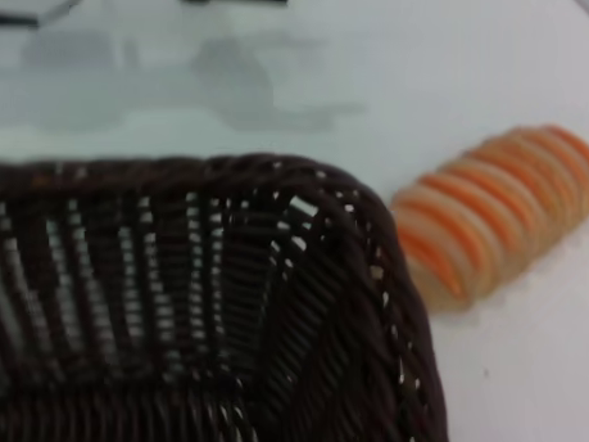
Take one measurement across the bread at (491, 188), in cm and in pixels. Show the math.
Real size: about 6.4 cm
Edges: (469, 149), (532, 262)
Size in the image = sqrt((532 - 469)^2 + (262 - 149)^2) = 129 px
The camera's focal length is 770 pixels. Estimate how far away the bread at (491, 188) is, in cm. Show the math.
Distance from the camera = focal length * real size / size in the image = 770 * 6.4 / 129 = 38.2 cm
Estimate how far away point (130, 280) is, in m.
0.319
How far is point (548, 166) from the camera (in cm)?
39.3
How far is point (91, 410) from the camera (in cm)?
33.3
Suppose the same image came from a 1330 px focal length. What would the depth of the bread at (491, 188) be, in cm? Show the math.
Distance from the camera = focal length * real size / size in the image = 1330 * 6.4 / 129 = 66.0 cm
